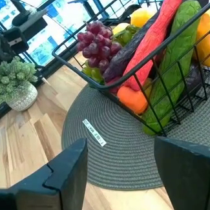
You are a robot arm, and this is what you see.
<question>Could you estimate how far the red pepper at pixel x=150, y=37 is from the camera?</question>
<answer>9.7 inches.</answer>
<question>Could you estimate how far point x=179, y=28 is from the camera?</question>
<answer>8.2 inches.</answer>
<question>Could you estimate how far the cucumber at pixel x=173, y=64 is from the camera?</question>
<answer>9.3 inches.</answer>
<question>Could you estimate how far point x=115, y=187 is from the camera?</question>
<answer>10.7 inches.</answer>
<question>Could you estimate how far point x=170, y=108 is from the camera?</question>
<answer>10.3 inches.</answer>
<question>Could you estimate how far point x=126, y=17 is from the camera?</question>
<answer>26.7 inches.</answer>
